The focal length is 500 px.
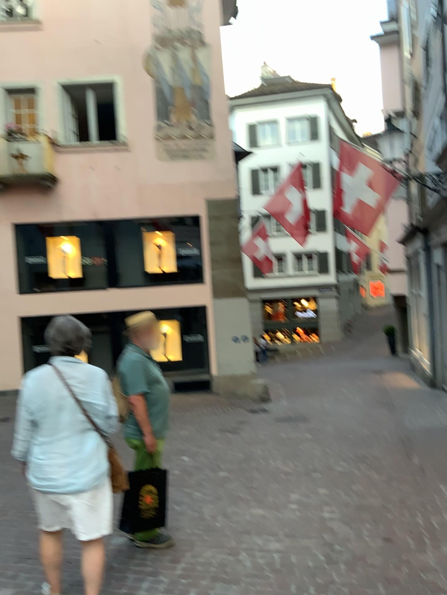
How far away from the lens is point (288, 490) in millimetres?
4922

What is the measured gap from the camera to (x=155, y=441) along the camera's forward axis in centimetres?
370

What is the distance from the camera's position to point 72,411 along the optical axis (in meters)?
2.59

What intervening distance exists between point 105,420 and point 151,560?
1.43m

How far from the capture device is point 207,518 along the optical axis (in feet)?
14.1

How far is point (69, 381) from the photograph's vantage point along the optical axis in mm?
2625

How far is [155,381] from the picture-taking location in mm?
3764

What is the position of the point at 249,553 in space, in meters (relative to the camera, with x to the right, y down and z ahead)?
(0.19, 1.89, 3.58)

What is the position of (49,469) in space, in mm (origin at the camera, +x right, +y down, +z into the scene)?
(-901, 928, 2578)

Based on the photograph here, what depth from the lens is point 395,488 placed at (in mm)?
4895

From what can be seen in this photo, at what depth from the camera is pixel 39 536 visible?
2.81 m

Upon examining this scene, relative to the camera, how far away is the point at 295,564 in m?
3.39

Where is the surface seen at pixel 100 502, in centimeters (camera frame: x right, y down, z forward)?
(-65, 113, 266)

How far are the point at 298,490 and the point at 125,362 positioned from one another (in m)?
2.37
